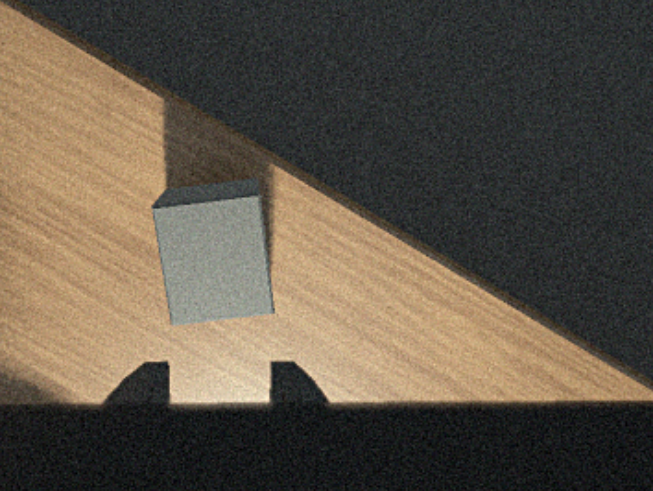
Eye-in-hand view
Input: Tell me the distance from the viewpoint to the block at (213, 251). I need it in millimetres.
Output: Around 201 mm
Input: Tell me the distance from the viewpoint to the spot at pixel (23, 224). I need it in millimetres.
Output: Around 223 mm
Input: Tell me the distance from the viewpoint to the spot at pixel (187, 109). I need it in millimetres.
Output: Around 221 mm
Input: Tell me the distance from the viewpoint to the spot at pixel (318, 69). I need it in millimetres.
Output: Around 879 mm
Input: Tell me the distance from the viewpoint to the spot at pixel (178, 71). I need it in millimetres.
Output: Around 848 mm
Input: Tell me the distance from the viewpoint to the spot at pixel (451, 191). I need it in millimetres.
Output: Around 966 mm
